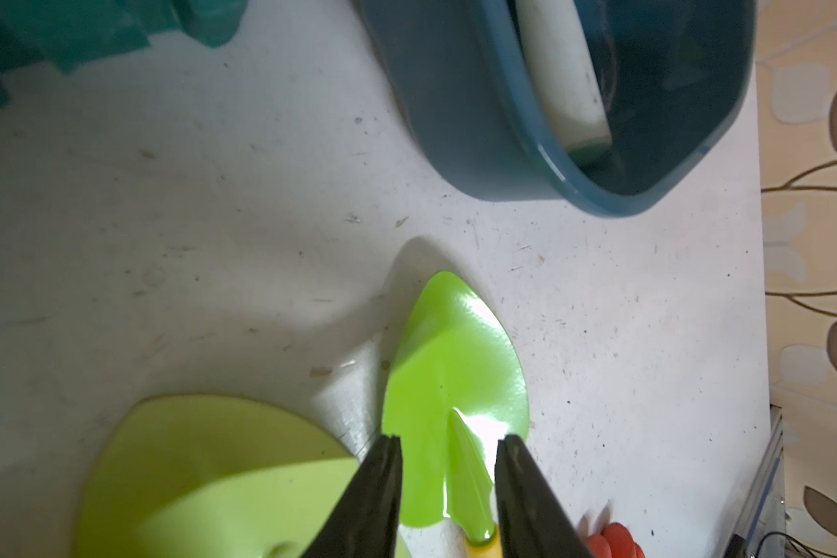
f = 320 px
How far away from the fingertips is the pale green shovel at <215, 456>? A rough figure will do.
0.07 metres

